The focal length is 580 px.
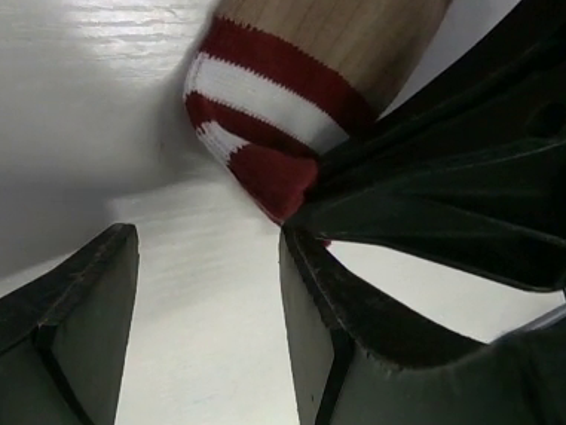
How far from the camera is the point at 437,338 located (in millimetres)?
79

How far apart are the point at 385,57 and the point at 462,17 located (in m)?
0.043

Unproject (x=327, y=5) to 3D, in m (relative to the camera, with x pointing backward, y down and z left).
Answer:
(-0.153, -0.055, -0.012)

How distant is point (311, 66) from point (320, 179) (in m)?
0.033

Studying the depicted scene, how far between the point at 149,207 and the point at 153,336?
0.052 metres

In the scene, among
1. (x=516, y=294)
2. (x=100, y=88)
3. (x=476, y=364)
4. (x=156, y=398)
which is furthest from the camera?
(x=516, y=294)

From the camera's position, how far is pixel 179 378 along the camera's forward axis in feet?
0.688

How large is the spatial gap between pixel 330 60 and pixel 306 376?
3.47 inches

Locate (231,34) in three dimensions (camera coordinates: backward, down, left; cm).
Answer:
(-13.8, -4.3, 1.3)

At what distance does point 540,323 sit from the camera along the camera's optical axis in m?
0.450

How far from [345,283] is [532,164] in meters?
0.075

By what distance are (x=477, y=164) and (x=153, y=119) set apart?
0.079m

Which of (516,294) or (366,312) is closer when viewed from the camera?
(366,312)

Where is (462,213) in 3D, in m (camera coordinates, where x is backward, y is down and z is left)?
(-0.166, 0.000, -0.049)

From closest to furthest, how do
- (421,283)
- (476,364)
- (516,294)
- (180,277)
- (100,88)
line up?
1. (476,364)
2. (100,88)
3. (180,277)
4. (421,283)
5. (516,294)

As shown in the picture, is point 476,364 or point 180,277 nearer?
point 476,364

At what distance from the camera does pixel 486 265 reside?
0.574 feet

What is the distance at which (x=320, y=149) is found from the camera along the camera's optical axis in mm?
179

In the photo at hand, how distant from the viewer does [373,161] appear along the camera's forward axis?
0.160 meters

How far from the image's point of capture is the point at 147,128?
0.141 metres

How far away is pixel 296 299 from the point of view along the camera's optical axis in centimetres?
12.9

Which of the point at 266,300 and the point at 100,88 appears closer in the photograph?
the point at 100,88

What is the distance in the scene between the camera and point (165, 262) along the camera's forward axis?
172mm
